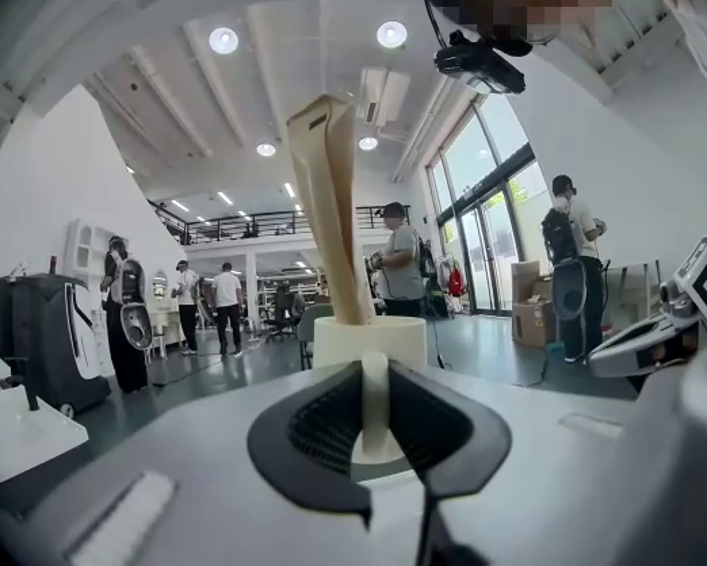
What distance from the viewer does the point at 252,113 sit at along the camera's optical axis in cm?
464.6

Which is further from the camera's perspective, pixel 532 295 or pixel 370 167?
pixel 370 167

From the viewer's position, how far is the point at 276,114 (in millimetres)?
4624

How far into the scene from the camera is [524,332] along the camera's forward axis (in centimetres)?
189.5

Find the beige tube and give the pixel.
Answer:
(331, 218)

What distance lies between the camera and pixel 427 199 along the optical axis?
17.889 feet

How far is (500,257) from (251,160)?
810.7cm

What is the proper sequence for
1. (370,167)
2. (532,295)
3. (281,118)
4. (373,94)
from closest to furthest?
(532,295), (373,94), (281,118), (370,167)

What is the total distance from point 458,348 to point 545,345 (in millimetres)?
1020

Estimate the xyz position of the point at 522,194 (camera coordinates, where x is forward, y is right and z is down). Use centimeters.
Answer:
(259.3, 283.8, -146.0)

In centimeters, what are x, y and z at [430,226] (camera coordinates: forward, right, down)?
(542.5, 217.6, -159.6)

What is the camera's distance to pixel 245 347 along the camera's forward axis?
3.744 metres

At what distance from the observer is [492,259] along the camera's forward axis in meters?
3.558

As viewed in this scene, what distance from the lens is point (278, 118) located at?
15.687 feet

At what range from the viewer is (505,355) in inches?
70.23

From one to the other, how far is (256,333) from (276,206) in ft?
17.324

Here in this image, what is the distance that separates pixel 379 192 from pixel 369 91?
11.343ft

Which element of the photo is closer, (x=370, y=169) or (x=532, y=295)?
(x=532, y=295)
